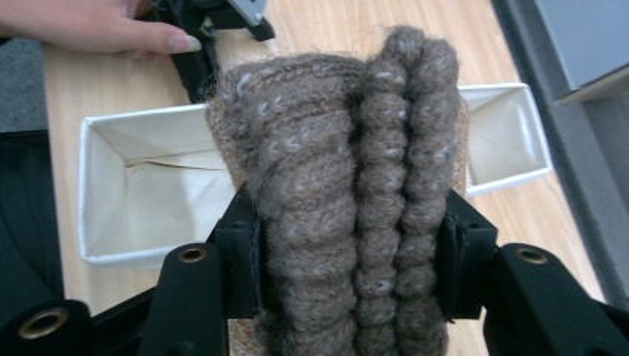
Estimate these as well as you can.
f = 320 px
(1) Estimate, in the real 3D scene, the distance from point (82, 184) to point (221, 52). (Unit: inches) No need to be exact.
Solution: 9
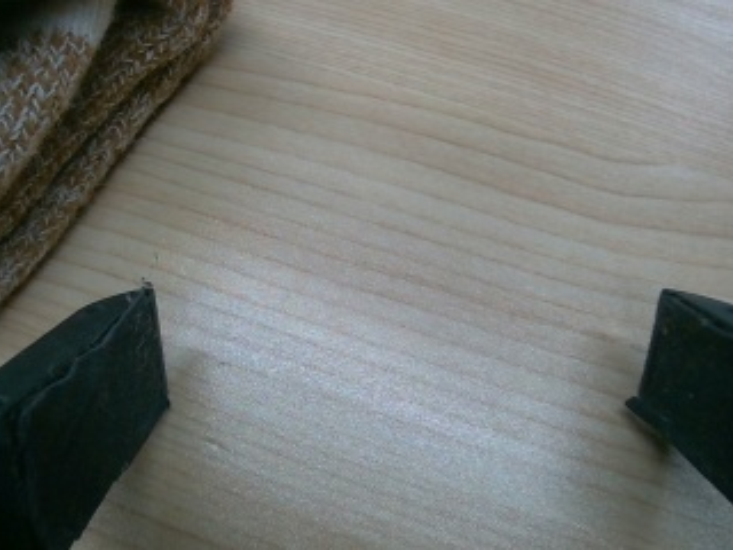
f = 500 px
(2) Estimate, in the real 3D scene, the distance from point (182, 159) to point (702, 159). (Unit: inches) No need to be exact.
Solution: 5
